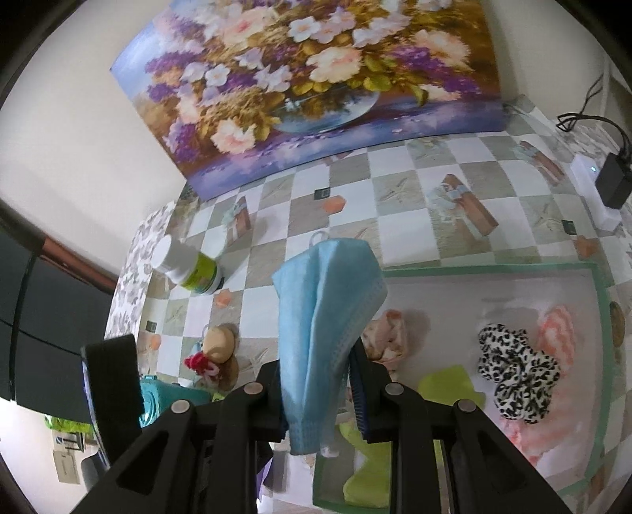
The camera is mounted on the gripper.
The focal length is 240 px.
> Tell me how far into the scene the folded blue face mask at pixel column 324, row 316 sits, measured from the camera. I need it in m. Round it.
0.09 metres.
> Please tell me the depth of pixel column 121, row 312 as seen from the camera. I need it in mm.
Looks like 475 millimetres.
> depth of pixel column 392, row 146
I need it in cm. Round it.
Roughly 32 centimetres from the viewpoint.
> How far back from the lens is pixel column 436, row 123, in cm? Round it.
It's roughly 28 centimetres from the lens.
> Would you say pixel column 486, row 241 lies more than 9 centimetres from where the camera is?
Yes.
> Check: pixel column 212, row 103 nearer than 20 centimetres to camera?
No.
